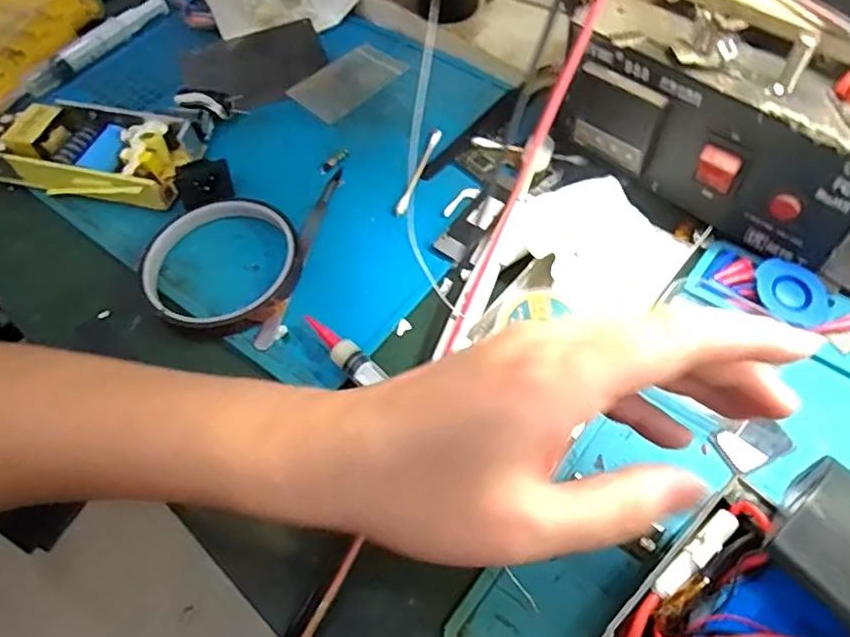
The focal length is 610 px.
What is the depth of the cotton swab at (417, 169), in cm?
37.4
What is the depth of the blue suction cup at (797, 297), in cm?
30.4
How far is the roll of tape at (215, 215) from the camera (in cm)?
33.7
